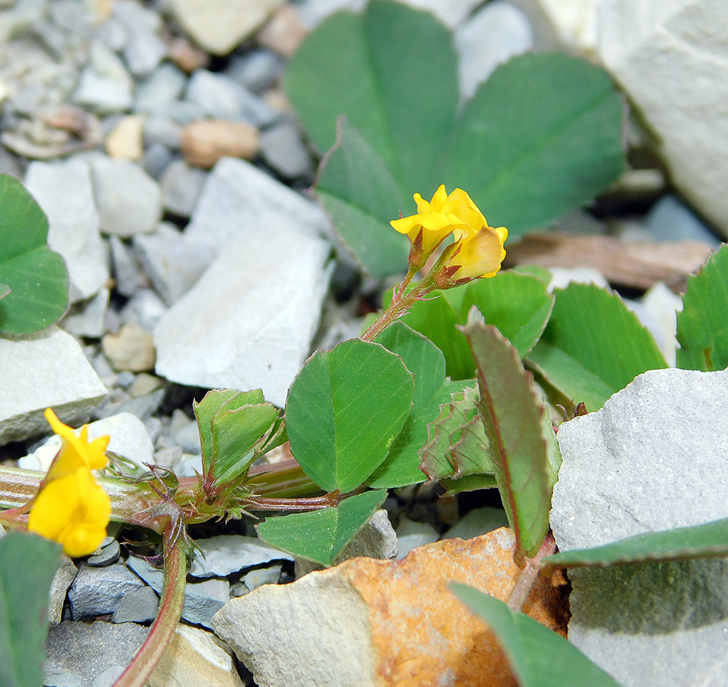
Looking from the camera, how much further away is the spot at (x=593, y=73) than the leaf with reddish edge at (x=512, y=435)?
Depth difference is 1.6 in.
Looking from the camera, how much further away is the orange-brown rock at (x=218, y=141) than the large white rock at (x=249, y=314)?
Depth difference is 0.8 in.
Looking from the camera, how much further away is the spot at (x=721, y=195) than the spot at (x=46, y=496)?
Depth difference is 2.0 in.
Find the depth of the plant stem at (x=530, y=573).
I'd say 3.2 in.
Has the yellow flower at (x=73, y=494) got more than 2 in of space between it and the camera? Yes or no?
yes
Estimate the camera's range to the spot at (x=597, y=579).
Its depth is about 3.2 in.
